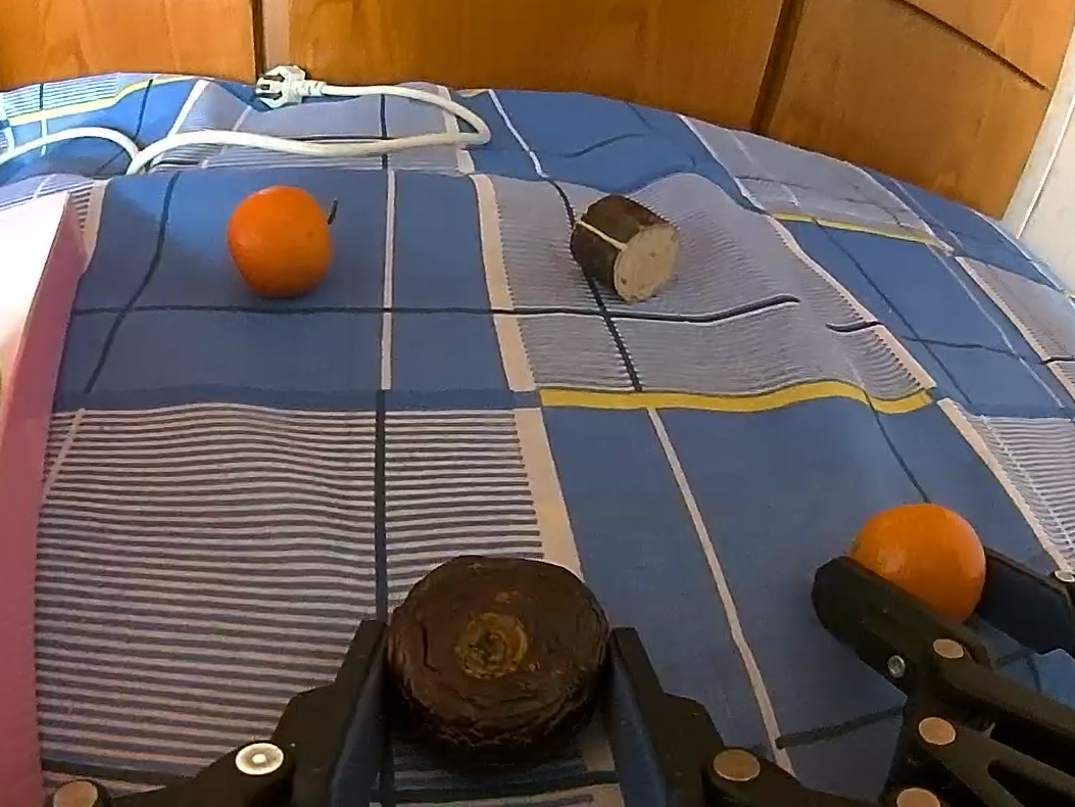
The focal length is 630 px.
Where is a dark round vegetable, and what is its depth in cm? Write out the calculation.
Position in the image: (497, 648)
Opposite edges: (386, 652), (601, 670)
Apparent span = sqrt((601 - 386)^2 + (670 - 652)^2) = 216 px
Physical span: about 3.7 cm
Distance from the camera = focal length * physical span / apparent span = 630 * 3.7 / 216 = 10.8 cm
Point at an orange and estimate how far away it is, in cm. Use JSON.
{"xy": [922, 547], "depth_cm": 12.4}
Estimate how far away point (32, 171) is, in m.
0.258
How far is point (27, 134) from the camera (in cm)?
30.3
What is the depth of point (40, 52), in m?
0.280
